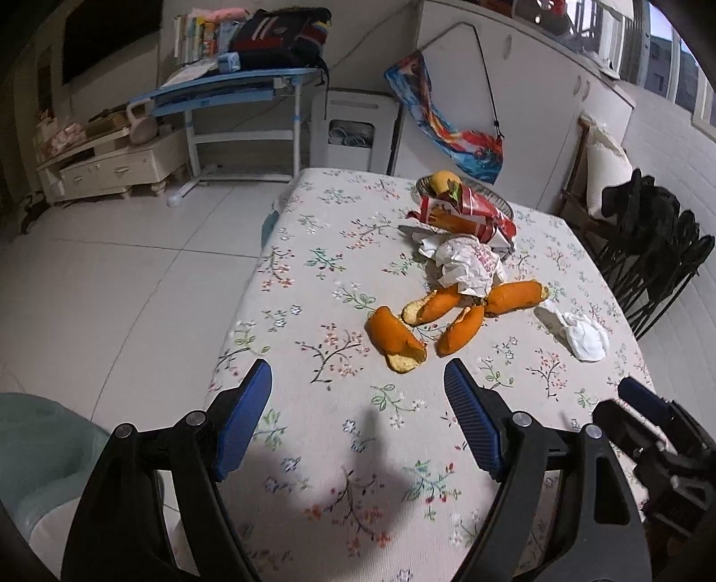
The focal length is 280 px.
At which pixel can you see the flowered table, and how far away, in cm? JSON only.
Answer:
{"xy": [286, 278], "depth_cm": 24.0}

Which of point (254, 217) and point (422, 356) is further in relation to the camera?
point (254, 217)

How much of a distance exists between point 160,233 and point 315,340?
1101mm

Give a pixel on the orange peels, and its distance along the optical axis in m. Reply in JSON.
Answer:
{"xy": [396, 340], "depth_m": 0.196}

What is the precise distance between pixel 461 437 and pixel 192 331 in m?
0.73

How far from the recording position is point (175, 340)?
63.7 cm

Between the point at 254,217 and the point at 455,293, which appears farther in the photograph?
the point at 254,217

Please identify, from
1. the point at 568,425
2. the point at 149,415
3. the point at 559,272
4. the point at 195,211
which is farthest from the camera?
the point at 195,211

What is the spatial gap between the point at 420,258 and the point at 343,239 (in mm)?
84

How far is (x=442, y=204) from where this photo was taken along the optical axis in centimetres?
26.0

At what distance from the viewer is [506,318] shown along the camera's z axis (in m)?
0.24

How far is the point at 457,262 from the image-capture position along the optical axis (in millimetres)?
229

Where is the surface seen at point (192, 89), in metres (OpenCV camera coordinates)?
(-0.612, -0.750, 0.685)

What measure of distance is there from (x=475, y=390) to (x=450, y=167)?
47.67 inches

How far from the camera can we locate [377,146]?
105.9 cm

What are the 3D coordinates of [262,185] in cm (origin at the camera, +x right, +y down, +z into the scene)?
(-45.5, -51.1, 122.8)

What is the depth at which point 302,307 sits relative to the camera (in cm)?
22.2

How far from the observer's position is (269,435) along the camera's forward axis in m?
0.15

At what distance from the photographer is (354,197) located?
34.9 centimetres
